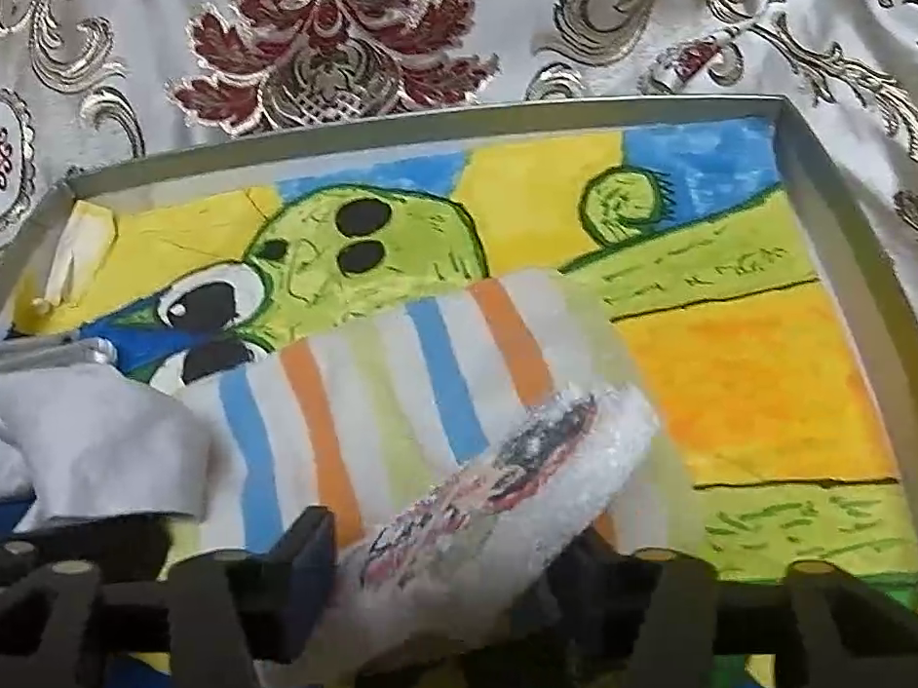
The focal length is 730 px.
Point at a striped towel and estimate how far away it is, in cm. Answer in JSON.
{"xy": [364, 413], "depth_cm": 20.9}
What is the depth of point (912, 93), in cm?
29.1
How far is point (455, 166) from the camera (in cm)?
30.3
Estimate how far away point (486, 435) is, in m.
0.198
